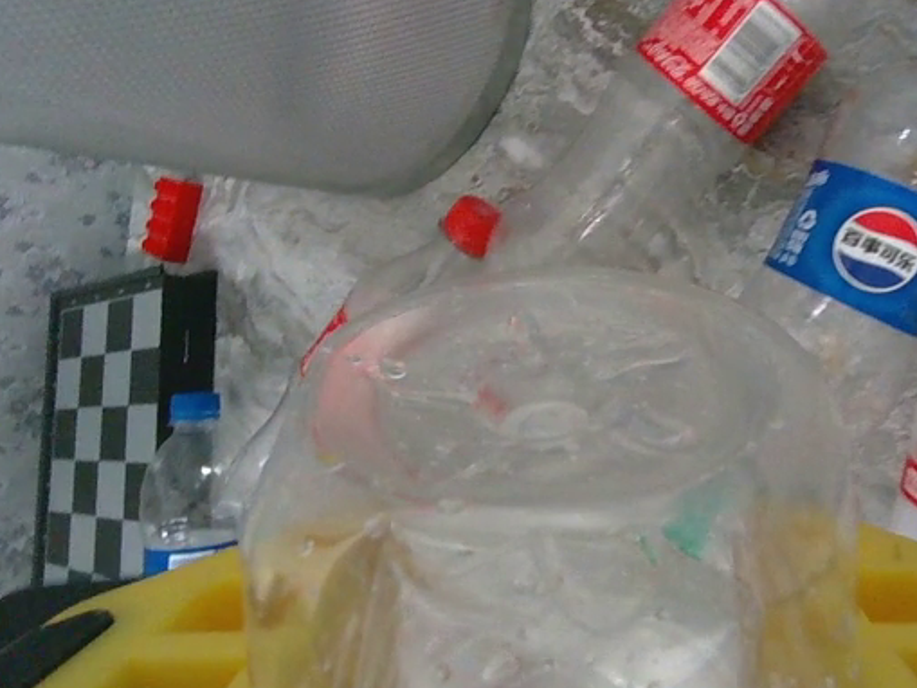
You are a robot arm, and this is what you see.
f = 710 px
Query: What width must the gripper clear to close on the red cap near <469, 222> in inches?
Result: 1.0 inches
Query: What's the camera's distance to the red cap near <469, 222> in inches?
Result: 13.2 inches
